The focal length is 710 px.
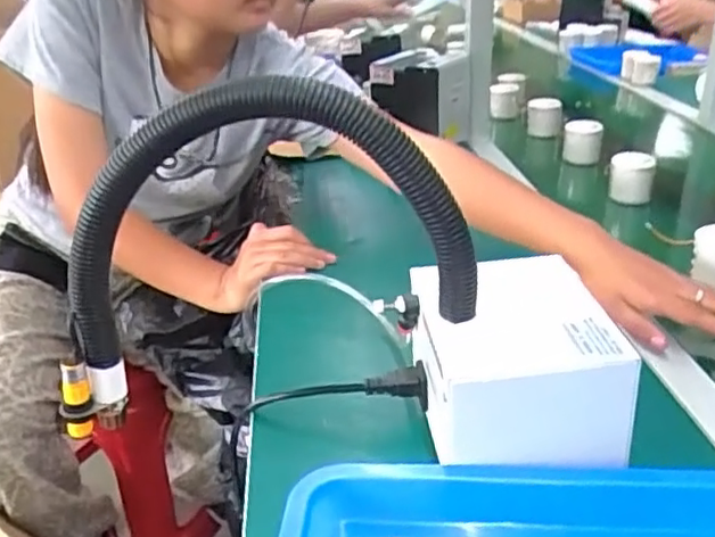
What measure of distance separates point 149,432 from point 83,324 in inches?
27.21

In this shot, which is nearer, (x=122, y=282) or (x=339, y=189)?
(x=122, y=282)

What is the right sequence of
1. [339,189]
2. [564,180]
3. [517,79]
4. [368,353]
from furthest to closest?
[517,79] → [564,180] → [339,189] → [368,353]

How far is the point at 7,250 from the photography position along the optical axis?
108.3 cm

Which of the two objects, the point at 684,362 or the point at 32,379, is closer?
the point at 684,362

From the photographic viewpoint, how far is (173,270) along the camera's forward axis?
864 millimetres

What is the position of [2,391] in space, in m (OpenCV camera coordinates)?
(-0.426, 0.148, 0.853)

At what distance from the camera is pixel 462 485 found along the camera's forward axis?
475mm

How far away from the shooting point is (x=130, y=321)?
921 millimetres

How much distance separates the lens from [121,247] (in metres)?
0.854

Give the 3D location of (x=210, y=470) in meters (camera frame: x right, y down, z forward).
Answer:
(-0.223, 0.306, 1.074)

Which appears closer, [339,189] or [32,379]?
[32,379]

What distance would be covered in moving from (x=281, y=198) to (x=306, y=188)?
0.154 feet

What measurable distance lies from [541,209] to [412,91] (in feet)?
1.418

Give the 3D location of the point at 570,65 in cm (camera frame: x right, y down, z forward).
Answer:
(54.7, -52.1, 181.9)

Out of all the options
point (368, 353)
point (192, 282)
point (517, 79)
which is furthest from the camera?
point (517, 79)

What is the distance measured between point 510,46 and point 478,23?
1.664 meters

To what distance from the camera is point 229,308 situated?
865 millimetres

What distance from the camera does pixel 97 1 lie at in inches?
33.26

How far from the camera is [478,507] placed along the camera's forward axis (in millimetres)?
478

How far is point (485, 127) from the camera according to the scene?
1.249m

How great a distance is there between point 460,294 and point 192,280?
0.443m

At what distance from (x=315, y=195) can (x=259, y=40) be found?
0.867ft
